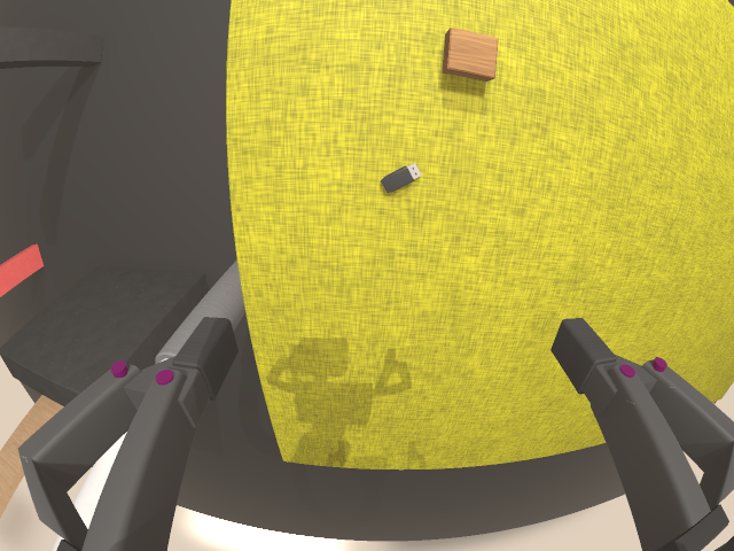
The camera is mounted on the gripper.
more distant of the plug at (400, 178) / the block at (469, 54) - the plug
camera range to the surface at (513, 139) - 0.275 m
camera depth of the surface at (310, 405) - 0.458 m
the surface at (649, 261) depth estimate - 0.327 m
